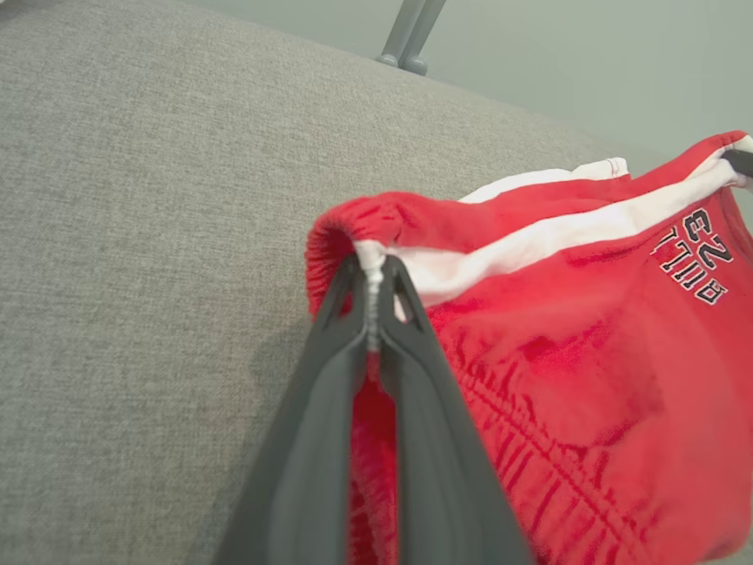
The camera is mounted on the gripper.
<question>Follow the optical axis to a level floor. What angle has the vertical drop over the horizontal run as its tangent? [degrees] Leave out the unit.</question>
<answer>49</answer>
